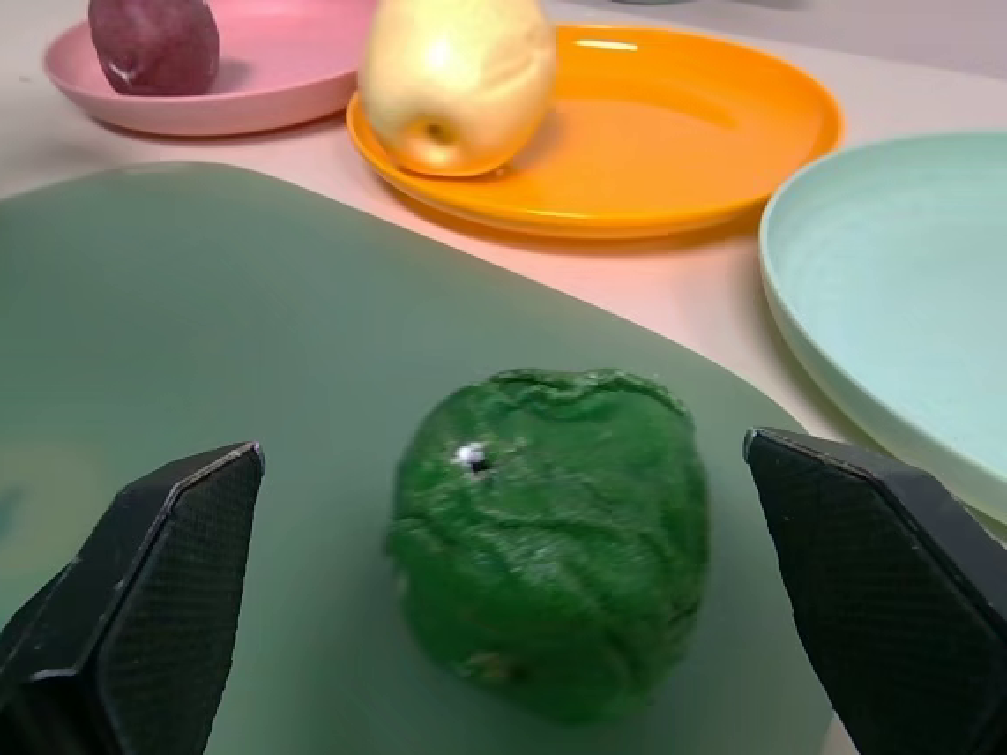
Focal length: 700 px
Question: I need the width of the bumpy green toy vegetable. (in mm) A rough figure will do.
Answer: 51mm

